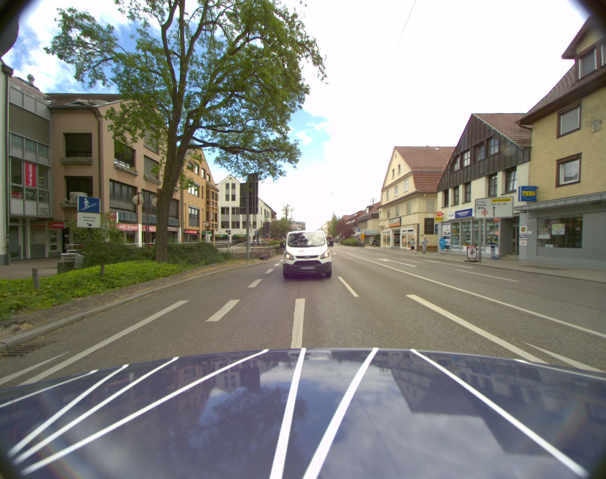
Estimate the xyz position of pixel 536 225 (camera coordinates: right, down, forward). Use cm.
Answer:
(1380, -99, 1263)

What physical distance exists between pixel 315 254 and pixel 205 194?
98.4ft

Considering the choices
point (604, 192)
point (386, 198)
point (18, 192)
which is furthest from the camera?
point (386, 198)

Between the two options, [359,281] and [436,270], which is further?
[436,270]

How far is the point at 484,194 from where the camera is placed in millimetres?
16257

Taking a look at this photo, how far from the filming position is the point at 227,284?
27.5 ft

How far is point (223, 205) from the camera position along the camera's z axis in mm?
50765

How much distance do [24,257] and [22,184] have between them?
216 inches

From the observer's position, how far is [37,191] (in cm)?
1518

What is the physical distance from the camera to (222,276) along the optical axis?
9.95 meters

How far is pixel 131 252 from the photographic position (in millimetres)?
11058

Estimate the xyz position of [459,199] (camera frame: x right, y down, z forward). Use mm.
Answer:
(14099, -3856, 19272)

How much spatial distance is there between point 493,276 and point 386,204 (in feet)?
88.5

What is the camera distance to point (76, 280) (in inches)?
250

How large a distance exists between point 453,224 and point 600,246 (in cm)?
1025

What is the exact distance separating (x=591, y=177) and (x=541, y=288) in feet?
27.1

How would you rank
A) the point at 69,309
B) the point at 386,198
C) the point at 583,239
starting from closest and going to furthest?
the point at 69,309 < the point at 583,239 < the point at 386,198

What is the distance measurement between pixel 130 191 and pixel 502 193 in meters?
30.0

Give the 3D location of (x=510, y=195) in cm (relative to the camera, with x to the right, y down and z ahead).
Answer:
(1382, -310, 1425)

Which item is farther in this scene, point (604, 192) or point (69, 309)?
point (604, 192)

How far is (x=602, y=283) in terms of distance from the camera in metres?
7.61

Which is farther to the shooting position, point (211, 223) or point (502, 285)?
point (211, 223)

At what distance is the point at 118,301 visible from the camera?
569cm
